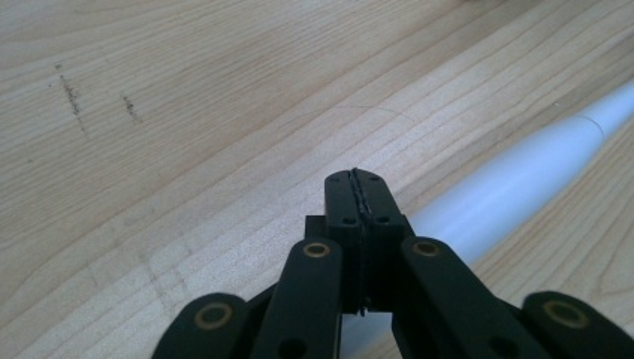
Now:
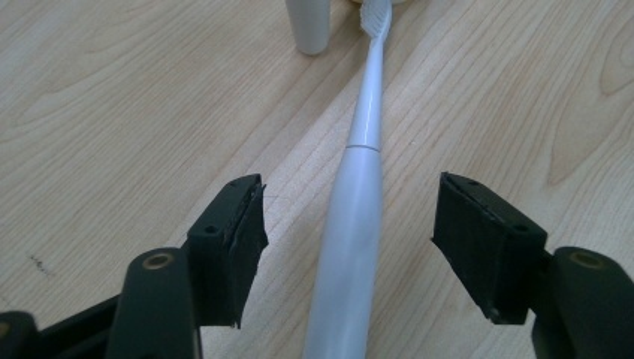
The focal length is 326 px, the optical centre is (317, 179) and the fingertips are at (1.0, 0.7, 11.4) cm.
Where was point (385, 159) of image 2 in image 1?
[524, 111]
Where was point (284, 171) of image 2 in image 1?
[413, 92]
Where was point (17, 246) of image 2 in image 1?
[114, 83]
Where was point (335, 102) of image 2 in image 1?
[480, 44]
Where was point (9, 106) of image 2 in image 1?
out of view
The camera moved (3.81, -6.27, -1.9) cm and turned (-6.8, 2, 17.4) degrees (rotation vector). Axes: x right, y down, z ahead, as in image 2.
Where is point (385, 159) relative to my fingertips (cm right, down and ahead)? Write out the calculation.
In image 1: (524, 111)
Lens distortion: small
With the camera's turn undone = (524, 111) rotated by (6.8, -2, -17.4) degrees = (481, 12)
Disparity in y = 12 − 159 = -147 px
Pixels from centre = 12 − 179 = -167 px
Depth = (focal length × move down − pixels from centre × move ahead) ÷ disparity = (326 × (-6.27) − (-167) × (-1.9)) ÷ (-147) = (-2044.02 − 317.3) ÷ (-147) = -2361.32 ÷ (-147) = 16.1 cm
Right of the camera = (x − centre x) × depth ÷ focal length = (385 − 317) × 16.1 ÷ 326 = 3.4 cm
Down from the camera = (y − centre y) × depth ÷ focal length = (159 − 179) × 16.1 ÷ 326 = -1.0 cm
From the fingertips = (right, down, depth) − fingertips = (3.4, -1.0, 16.1) − (1.0, 0.7, 11.4) = (2.4, -1.7, 4.7) cm
If I closed now, would that point be between the fingertips? no
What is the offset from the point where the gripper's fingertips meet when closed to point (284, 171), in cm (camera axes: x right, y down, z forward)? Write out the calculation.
In image 1: (413, 92)
Lens distortion: small
With the camera's turn undone = (413, 92) rotated by (6.8, -2, -17.4) degrees = (368, 26)
Disparity in y = 26 − 171 = -145 px
Pixels from centre = 26 − 179 = -153 px
Depth = (focal length × move down − pixels from centre × move ahead) ÷ disparity = (326 × (-6.27) − (-153) × (-1.9)) ÷ (-145) = (-2044.02 − 290.7) ÷ (-145) = -2334.72 ÷ (-145) = 16.1 cm
Right of the camera = (x − centre x) × depth ÷ focal length = (284 − 317) × 16.1 ÷ 326 = -1.6 cm
Down from the camera = (y − centre y) × depth ÷ focal length = (171 − 179) × 16.1 ÷ 326 = -0.4 cm
From the fingertips = (right, down, depth) − fingertips = (-1.6, -0.4, 16.1) − (1.0, 0.7, 11.4) = (-2.6, -1.1, 4.7) cm
If I closed now, would that point be between the fingertips? no
